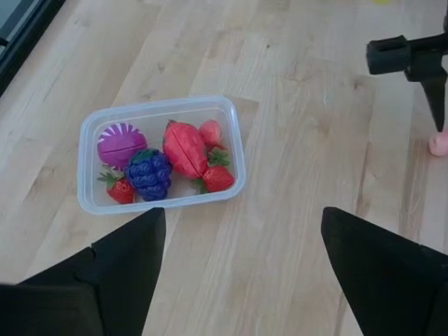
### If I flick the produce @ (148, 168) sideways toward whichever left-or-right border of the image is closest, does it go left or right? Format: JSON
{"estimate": "left"}

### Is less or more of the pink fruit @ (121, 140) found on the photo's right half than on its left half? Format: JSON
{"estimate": "less"}

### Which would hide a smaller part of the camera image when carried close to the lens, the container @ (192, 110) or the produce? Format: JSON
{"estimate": "the produce"}

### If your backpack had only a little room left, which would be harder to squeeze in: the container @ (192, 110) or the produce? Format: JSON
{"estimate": "the container"}

